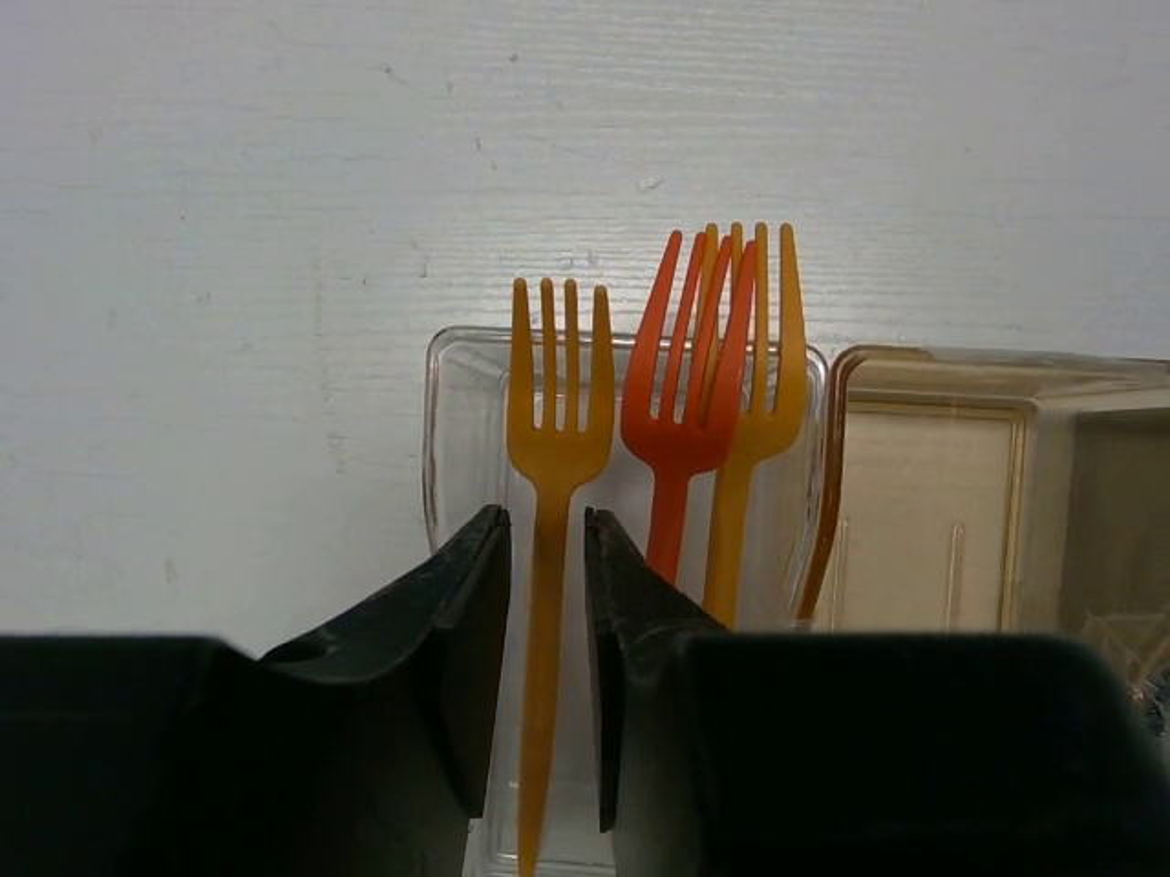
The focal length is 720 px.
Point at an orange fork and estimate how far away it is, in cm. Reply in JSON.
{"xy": [680, 448], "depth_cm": 14.3}
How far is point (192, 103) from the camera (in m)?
0.21
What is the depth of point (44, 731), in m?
0.03
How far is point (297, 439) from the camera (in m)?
0.21
